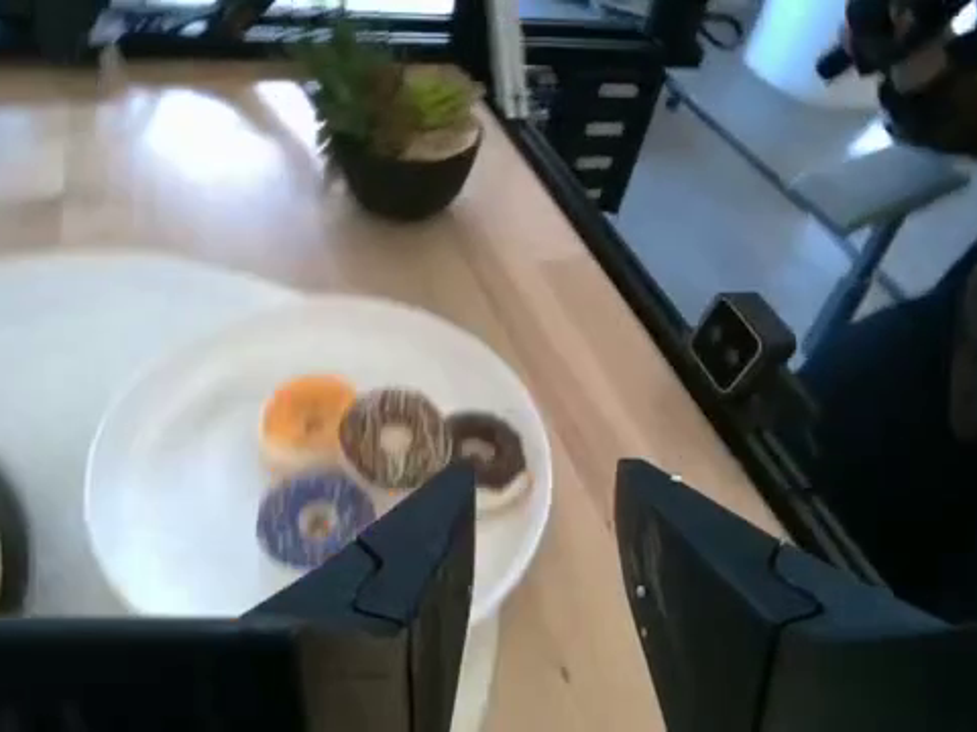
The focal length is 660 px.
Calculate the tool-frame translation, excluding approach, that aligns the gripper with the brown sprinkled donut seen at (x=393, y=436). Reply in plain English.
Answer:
Move the gripper 0.054 m to the left and 0.070 m down.
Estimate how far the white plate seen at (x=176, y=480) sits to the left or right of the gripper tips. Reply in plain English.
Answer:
Looks like 0.151 m to the left.
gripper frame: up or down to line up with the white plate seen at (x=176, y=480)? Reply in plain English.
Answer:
To aim directly at the white plate seen at (x=176, y=480), the end effector must shift, in its own frame, down.
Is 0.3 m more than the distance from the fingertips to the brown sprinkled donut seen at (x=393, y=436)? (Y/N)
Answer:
Y
